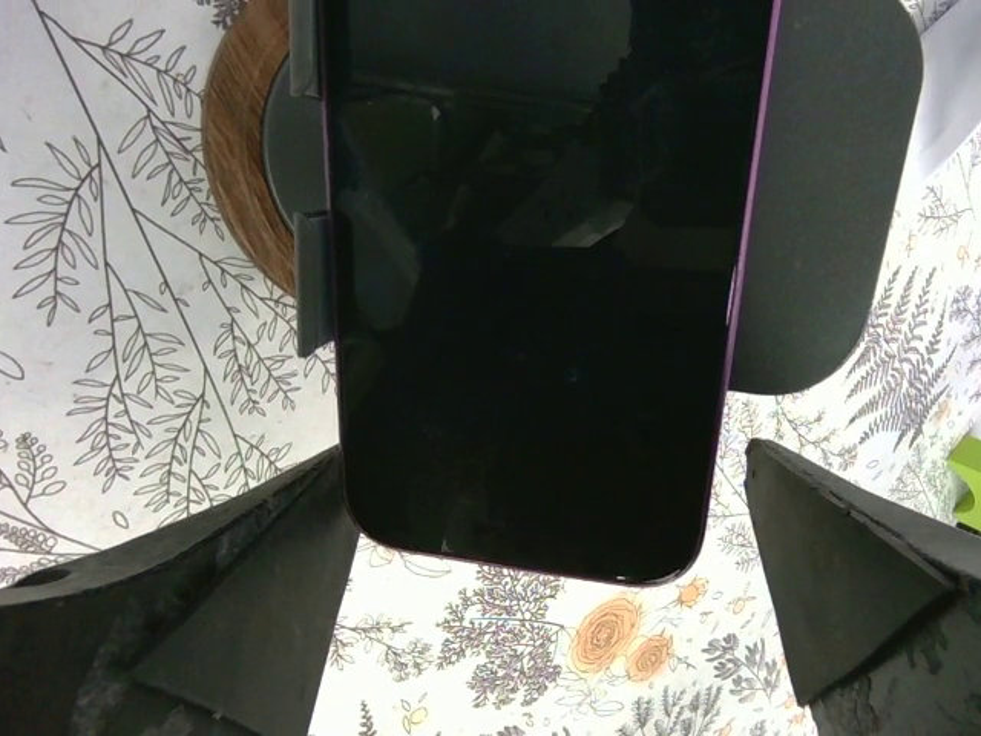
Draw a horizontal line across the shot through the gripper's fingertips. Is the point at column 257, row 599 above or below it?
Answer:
below
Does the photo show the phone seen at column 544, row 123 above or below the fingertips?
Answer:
above
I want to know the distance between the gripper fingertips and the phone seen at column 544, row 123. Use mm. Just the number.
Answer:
79
